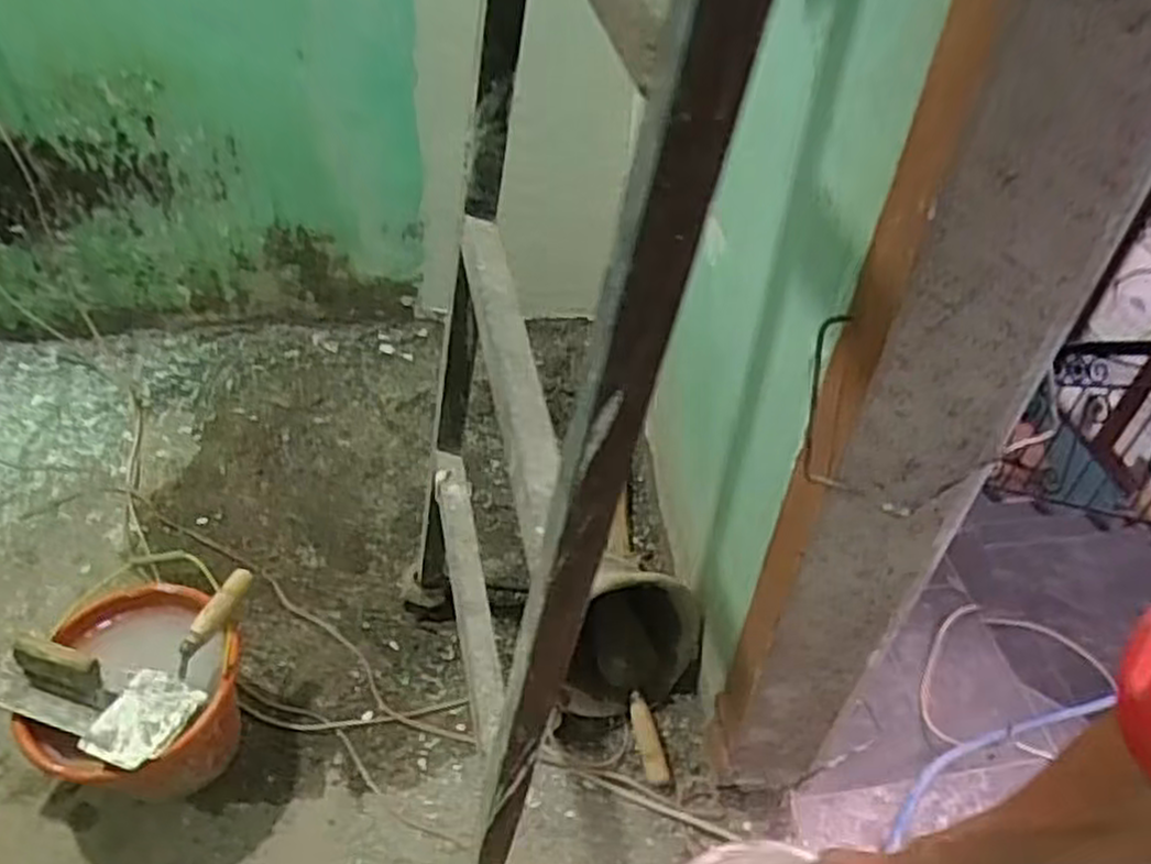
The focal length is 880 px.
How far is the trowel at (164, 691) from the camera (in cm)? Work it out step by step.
Edge pixels: (252, 574), (103, 762)
Real size ≈ 30.9 cm
Size in pixels = √((252 − 103)² + (762 − 574)²) = 240 px
Distance from the camera = focal length × real size / size in pixels = 880 × 30.9 / 240 = 113.3 cm
